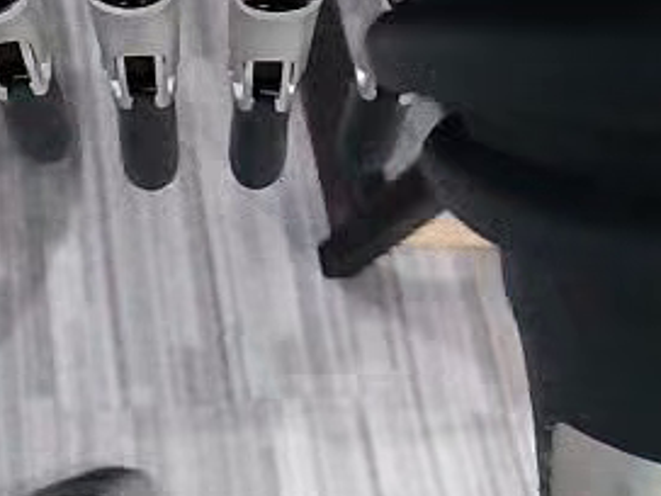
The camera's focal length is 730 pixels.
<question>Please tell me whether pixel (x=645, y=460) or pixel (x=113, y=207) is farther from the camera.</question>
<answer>Pixel (x=113, y=207).</answer>
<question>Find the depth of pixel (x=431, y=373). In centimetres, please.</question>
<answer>Roughly 79.1 cm.</answer>
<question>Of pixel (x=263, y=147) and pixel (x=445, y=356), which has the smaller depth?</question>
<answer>Pixel (x=263, y=147).</answer>
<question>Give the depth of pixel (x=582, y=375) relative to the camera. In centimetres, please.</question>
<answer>Roughly 7.7 cm.</answer>
